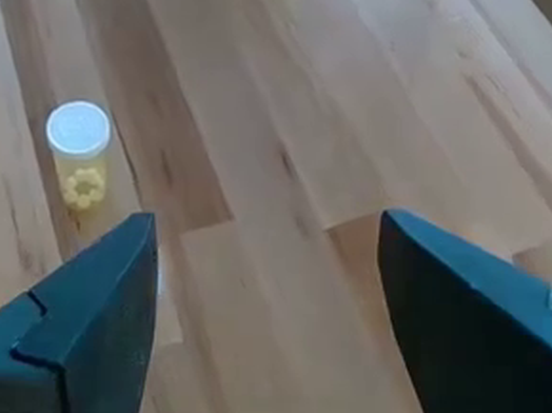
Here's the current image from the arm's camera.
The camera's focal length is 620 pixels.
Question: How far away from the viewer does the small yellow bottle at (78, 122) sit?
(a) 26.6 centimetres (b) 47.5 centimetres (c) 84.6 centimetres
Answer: (a) 26.6 centimetres

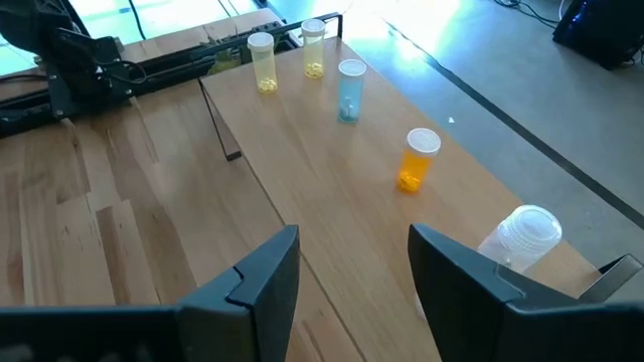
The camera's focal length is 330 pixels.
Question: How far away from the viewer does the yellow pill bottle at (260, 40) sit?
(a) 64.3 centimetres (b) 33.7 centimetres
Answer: (b) 33.7 centimetres

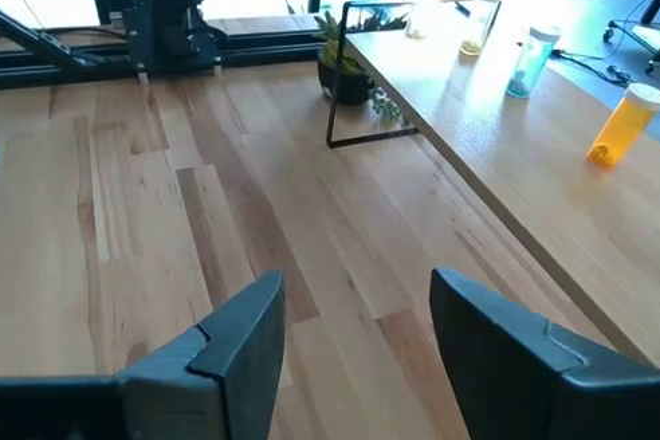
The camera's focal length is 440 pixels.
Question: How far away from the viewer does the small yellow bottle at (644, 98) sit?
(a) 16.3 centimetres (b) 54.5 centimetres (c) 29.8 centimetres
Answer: (c) 29.8 centimetres

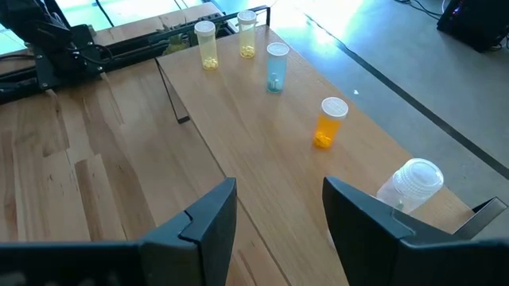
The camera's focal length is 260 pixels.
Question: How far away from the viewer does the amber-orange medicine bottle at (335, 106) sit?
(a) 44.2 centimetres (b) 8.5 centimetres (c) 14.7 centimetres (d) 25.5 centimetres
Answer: (d) 25.5 centimetres

